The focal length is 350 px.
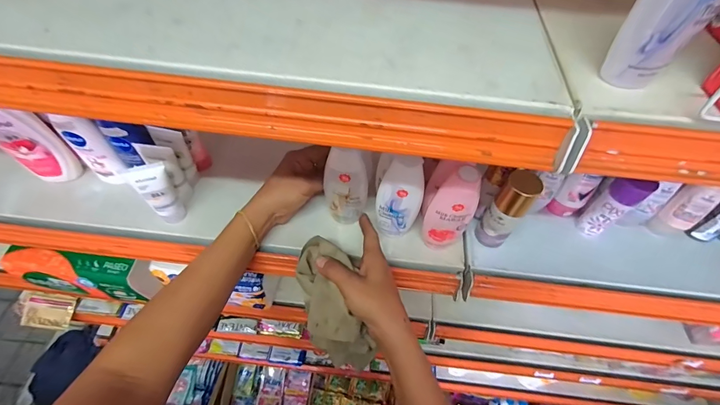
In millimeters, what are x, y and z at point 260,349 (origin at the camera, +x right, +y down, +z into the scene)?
(-298, 438, 1035)

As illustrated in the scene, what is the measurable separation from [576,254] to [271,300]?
46.0 centimetres

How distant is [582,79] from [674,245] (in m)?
0.364

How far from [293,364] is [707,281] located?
36.46 inches

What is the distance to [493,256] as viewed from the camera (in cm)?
43.4

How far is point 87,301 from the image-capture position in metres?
0.783

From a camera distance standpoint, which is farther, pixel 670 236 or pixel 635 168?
pixel 670 236

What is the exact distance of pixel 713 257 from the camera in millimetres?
444

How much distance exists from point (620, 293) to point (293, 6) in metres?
0.476

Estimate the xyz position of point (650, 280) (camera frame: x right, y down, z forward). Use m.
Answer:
(0.353, 0.095, 0.421)

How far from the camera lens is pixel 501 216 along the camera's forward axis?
392 millimetres

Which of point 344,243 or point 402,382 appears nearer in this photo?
point 402,382

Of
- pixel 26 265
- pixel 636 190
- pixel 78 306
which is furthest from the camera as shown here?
pixel 78 306

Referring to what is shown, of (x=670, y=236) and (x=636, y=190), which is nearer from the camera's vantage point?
(x=636, y=190)

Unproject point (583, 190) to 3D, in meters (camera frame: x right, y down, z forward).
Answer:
(0.275, -0.014, 0.427)

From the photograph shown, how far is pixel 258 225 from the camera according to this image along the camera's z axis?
0.399 metres

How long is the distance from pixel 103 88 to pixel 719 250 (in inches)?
27.06

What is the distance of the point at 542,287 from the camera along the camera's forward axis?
1.390 ft

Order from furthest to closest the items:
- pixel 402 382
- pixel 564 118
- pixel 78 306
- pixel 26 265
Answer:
pixel 78 306 → pixel 26 265 → pixel 402 382 → pixel 564 118

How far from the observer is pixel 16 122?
15.45 inches

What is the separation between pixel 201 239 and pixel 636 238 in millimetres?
568

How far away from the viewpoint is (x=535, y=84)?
23.3cm

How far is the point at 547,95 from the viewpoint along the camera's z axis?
22.5 centimetres
